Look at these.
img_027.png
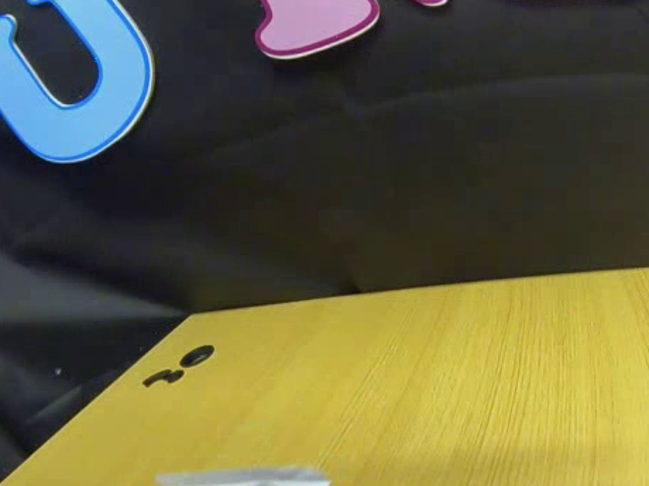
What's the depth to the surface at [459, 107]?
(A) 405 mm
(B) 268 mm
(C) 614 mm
A

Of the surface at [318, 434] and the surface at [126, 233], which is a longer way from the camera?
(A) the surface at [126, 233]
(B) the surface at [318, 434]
A

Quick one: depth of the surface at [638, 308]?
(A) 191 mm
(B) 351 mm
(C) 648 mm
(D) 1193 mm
B

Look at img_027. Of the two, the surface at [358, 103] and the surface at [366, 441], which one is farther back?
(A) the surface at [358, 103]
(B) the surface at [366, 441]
A

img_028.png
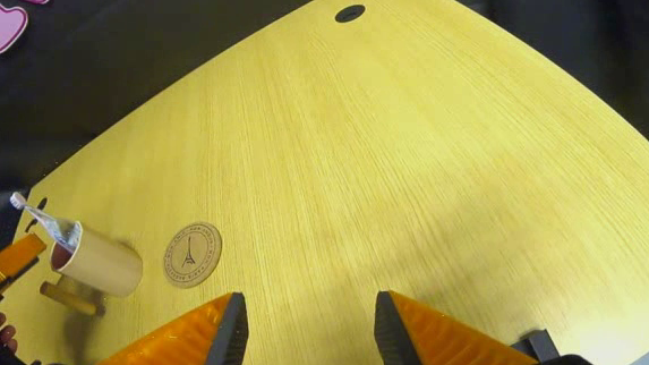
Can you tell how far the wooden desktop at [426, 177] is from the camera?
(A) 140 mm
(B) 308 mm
B

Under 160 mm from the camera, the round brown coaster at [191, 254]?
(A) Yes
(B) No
B

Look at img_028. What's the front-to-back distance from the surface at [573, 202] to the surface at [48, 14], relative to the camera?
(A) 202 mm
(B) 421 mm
A

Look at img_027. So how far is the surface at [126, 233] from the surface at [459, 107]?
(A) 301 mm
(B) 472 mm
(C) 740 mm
B

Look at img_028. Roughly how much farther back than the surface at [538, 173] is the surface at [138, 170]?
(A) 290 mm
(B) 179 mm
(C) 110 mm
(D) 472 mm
A

